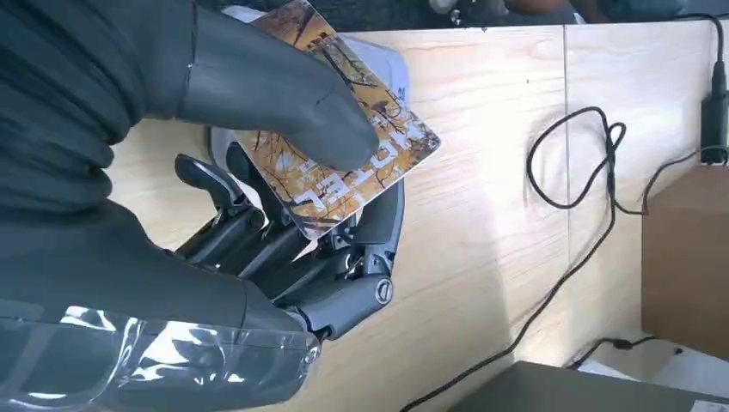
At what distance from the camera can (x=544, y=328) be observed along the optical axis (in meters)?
0.444

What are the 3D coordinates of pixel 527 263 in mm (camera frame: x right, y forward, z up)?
(173, 399, -59)

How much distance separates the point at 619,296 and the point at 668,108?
0.899 ft

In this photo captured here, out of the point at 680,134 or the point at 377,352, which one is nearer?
the point at 377,352

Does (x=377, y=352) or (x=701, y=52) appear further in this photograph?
(x=701, y=52)

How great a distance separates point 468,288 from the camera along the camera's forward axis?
35.5 centimetres

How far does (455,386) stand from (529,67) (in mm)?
320

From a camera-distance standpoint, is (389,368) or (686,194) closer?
(389,368)

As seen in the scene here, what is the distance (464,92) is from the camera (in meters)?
0.306

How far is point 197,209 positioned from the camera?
212 millimetres

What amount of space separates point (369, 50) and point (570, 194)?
30.7 centimetres

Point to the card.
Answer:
(351, 190)

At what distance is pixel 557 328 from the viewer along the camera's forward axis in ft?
1.512

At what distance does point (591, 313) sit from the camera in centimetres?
50.4

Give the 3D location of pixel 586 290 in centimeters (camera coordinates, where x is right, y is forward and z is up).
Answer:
(28.9, 48.3, -10.7)

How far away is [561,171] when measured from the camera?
399mm

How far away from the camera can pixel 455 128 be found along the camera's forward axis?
30.7 cm
